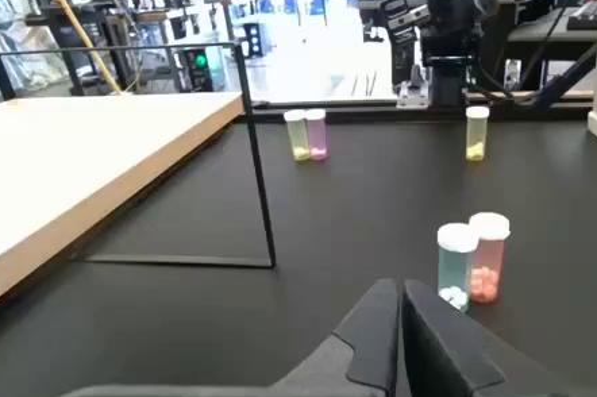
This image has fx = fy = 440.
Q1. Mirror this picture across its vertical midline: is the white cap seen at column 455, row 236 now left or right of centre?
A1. left

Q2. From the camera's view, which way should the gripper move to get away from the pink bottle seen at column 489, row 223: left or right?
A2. left

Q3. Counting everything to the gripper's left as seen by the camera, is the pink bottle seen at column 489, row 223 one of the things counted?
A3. no

